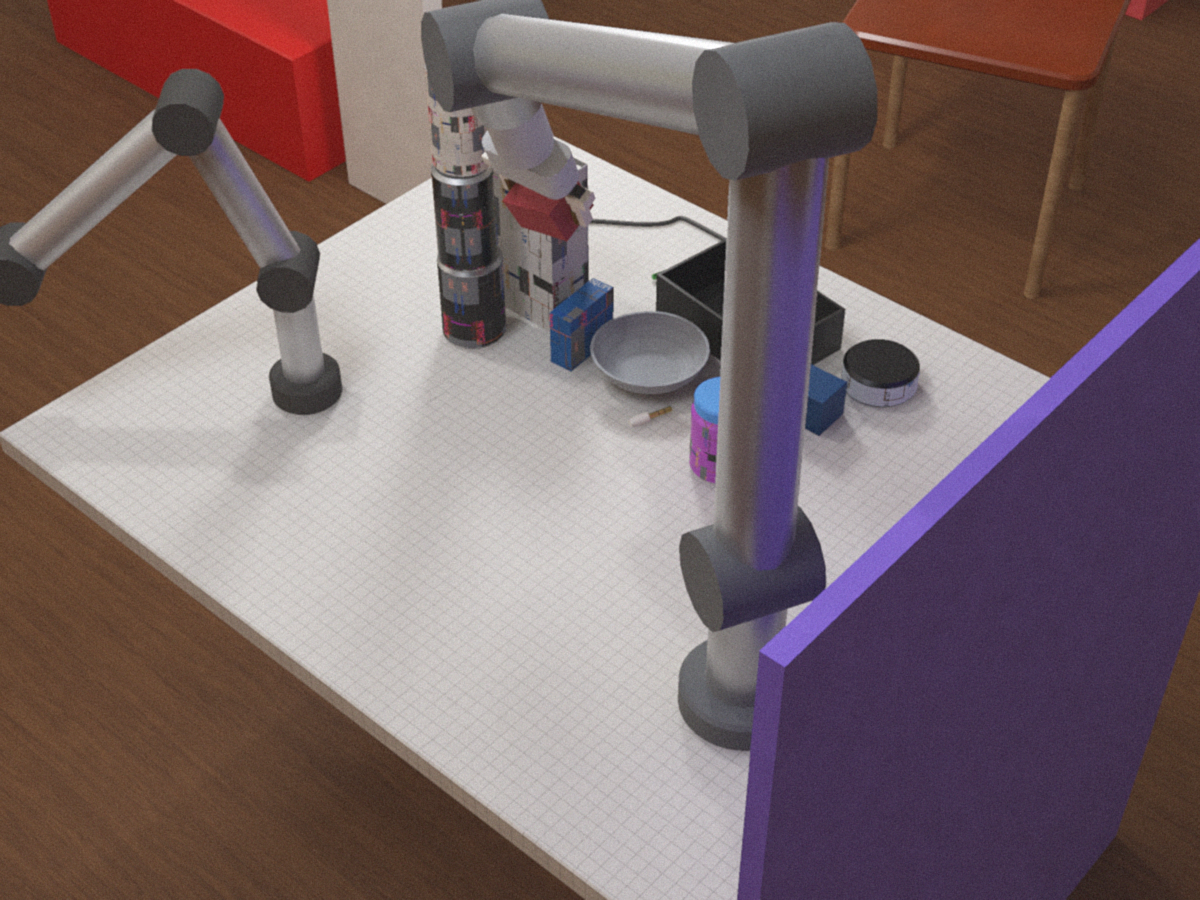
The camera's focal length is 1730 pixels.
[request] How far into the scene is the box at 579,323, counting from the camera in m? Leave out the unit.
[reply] 1.93
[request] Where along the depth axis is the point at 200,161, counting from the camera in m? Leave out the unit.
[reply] 1.70
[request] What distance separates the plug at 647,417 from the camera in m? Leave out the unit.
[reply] 1.89
